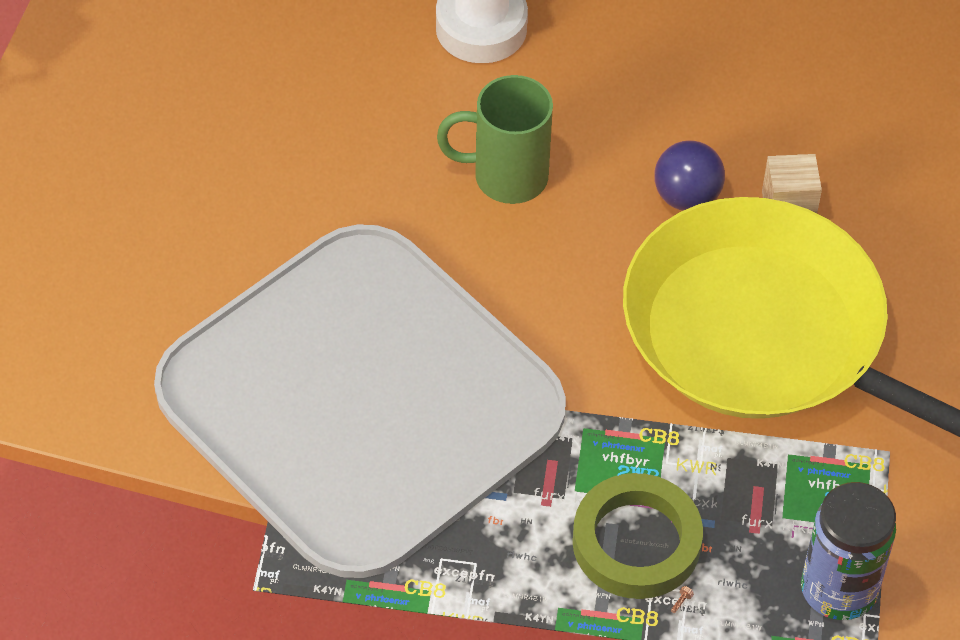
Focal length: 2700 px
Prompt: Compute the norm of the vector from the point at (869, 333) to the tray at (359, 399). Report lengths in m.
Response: around 0.47 meters

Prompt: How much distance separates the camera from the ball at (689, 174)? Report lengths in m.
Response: around 2.51 meters

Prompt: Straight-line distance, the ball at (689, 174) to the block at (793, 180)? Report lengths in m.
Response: around 0.10 meters

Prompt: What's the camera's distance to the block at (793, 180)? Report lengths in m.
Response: around 2.52 meters

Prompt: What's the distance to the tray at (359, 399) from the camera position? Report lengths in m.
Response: around 2.43 meters

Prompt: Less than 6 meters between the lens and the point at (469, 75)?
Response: yes

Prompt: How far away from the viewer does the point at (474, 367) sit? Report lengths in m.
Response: around 2.45 meters

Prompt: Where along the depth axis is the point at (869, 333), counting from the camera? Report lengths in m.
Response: around 2.45 meters

